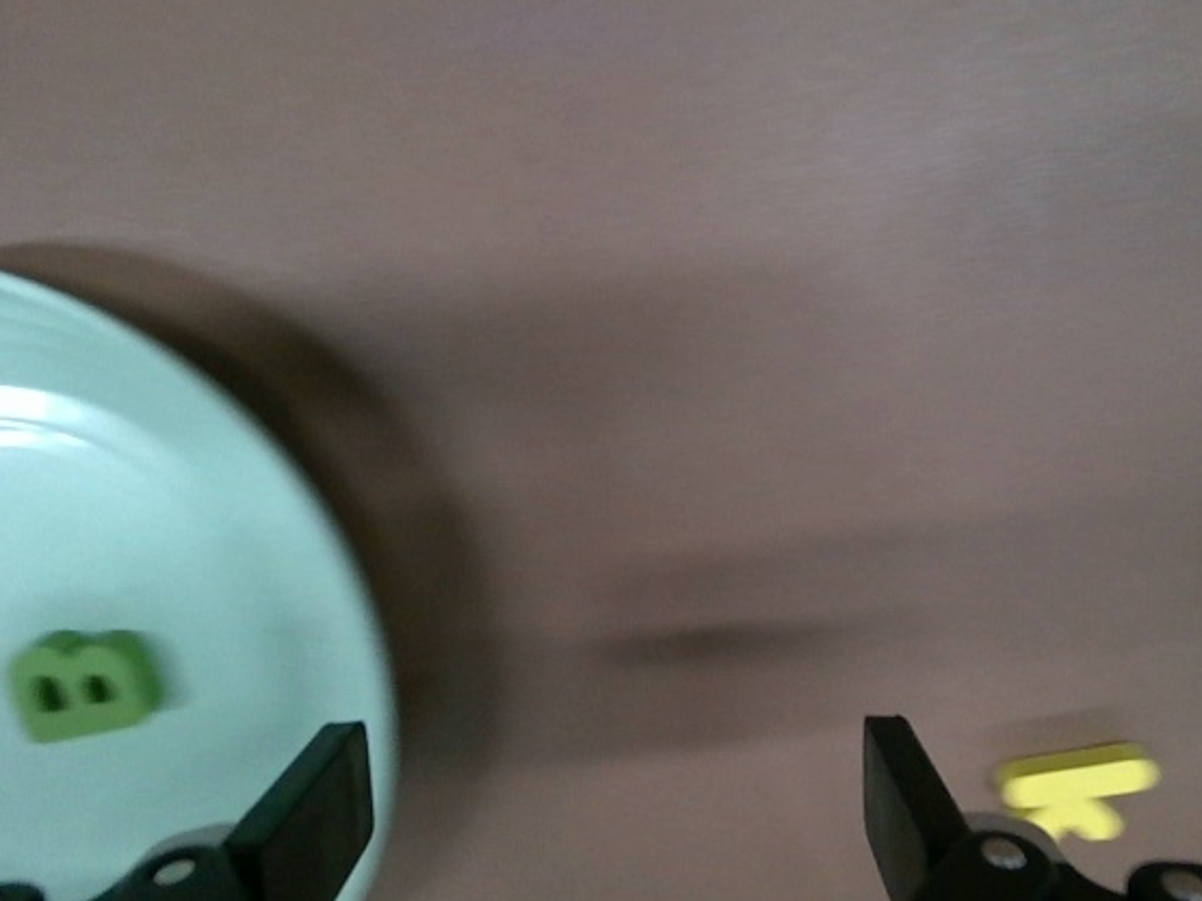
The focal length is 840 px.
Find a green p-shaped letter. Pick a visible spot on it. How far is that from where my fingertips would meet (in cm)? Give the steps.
Where the fingertips would meet: pixel (618, 731), depth ≈ 16.4 cm
Green p-shaped letter: pixel (79, 683), depth ≈ 19.3 cm
Forward = object depth − fingertip depth = 19.3 − 16.4 = 2.9 cm
Right of the fingertips ≈ -12.7 cm
Down from the fingertips ≈ 0.0 cm
Total distance = √(forward² + right² + down²) = √(2.9² + (-12.7)² + 0.0²) = 13.0 cm
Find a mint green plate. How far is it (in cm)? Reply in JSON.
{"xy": [141, 510], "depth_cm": 19.2}
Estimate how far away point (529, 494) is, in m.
0.20
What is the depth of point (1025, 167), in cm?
17.8
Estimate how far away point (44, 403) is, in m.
0.19
